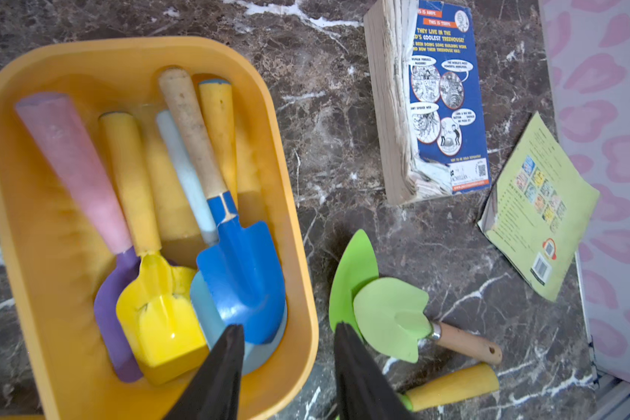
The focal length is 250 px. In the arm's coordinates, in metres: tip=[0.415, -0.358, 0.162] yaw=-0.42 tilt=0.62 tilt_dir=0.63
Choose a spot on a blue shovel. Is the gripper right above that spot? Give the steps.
Blue shovel: pixel (241, 269)
Where the gripper would land: (244, 271)
Gap right in the image ≈ -0.003 m
Gap up in the image ≈ 0.001 m
Image right, in the arm's axes = (cos(yaw), sin(yaw)) = (cos(-0.42), sin(-0.42)) = (0.913, -0.408)
Image up, in the arm's axes = (-sin(yaw), cos(yaw)) = (0.408, 0.913)
Move = gap right · image right + gap up · image up = -0.003 · (0.913, -0.408) + 0.001 · (0.408, 0.913) = (-0.002, 0.002) m
Goal = tip + move = (0.415, -0.358) + (-0.002, 0.002) = (0.413, -0.356) m
Distance to move = √((-0.002)² + 0.002²) = 0.003 m
Lined up (within 0.02 m)? 0.003 < 0.02, so yes
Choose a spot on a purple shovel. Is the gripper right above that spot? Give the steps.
Purple shovel: pixel (48, 114)
Where the gripper would land: (244, 271)
Gap right in the image ≈ -0.114 m
Gap up in the image ≈ 0.095 m
Image right, in the arm's axes = (cos(yaw), sin(yaw)) = (cos(-0.42), sin(-0.42)) = (0.913, -0.408)
Image up, in the arm's axes = (-sin(yaw), cos(yaw)) = (0.408, 0.913)
Move = gap right · image right + gap up · image up = -0.114 · (0.913, -0.408) + 0.095 · (0.408, 0.913) = (-0.065, 0.133) m
Goal = tip + move = (0.415, -0.358) + (-0.065, 0.133) = (0.350, -0.225) m
Distance to move = √((-0.065)² + 0.133²) = 0.148 m
Lined up (within 0.02 m)? 0.148 ≥ 0.02, so no
